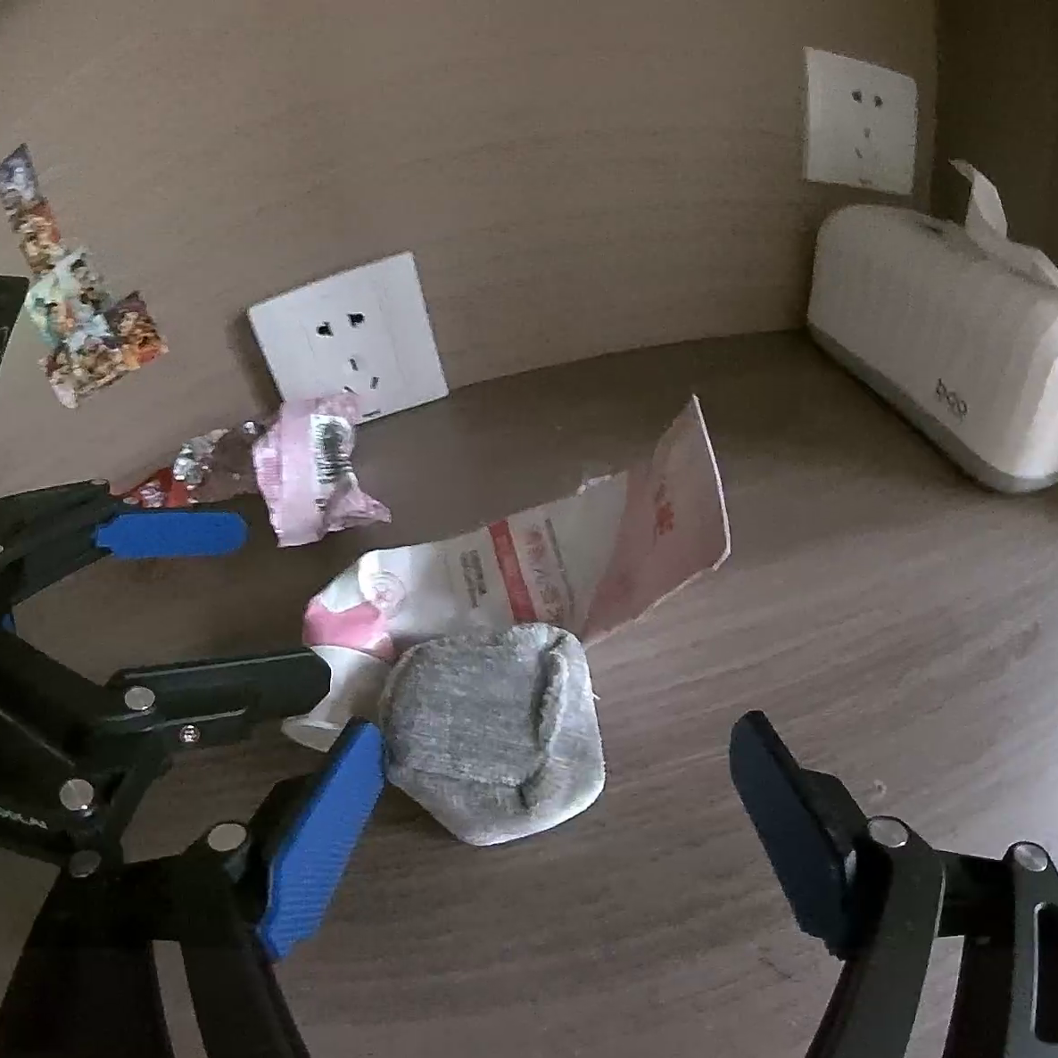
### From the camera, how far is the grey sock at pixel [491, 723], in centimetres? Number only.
11.4

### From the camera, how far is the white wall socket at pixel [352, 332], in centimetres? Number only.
23.4

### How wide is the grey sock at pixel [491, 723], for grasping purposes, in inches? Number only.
1.9

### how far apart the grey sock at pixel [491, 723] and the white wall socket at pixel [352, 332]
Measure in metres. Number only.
0.213

